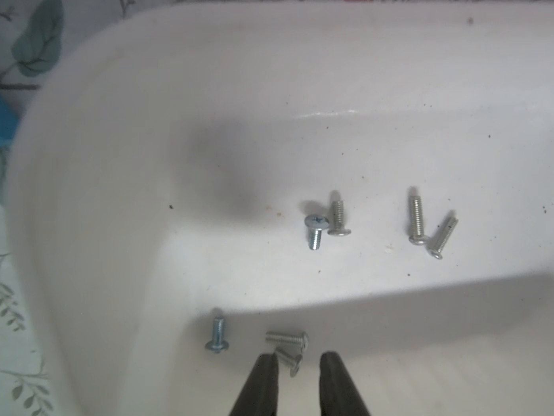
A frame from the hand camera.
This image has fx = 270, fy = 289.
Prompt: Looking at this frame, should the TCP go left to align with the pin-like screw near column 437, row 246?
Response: no

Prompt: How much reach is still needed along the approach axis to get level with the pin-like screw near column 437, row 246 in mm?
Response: 52

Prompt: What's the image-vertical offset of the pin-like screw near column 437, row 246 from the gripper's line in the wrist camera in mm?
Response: 14 up

